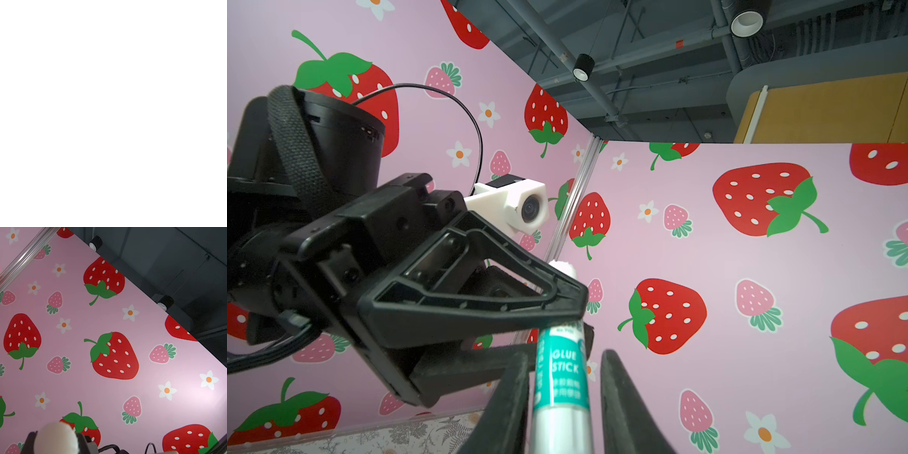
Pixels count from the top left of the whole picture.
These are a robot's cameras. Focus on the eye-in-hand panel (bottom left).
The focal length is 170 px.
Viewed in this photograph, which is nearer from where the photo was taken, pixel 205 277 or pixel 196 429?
pixel 196 429

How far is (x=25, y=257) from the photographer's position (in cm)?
66.7

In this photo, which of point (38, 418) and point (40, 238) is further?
point (40, 238)

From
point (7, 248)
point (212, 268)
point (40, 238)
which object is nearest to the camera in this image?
point (7, 248)

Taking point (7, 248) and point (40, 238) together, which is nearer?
point (7, 248)

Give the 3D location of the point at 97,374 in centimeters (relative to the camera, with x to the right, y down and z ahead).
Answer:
(-6.3, 12.3, 65.2)

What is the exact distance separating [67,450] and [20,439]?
0.679 metres

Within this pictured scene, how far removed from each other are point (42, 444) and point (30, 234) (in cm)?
81.2

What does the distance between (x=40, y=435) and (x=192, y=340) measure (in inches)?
28.39

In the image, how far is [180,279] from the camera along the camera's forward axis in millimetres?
3155

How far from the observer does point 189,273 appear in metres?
2.990

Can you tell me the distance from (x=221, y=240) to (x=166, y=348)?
226.2 cm

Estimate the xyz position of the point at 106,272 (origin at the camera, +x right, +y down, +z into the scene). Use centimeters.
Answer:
(-3.3, -26.0, 71.7)

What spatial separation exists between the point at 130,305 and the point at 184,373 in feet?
0.972

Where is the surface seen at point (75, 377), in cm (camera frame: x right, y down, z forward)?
(-14.4, 13.4, 63.8)

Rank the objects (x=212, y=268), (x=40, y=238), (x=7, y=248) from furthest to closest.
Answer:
(x=212, y=268), (x=40, y=238), (x=7, y=248)

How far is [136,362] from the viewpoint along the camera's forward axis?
0.681m

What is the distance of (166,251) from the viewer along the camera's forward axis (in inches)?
116.52

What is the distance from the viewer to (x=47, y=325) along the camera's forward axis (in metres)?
0.649

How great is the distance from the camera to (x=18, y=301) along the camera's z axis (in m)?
0.646

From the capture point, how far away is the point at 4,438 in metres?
0.562

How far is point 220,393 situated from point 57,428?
75.7 centimetres

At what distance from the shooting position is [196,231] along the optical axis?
98.90 inches
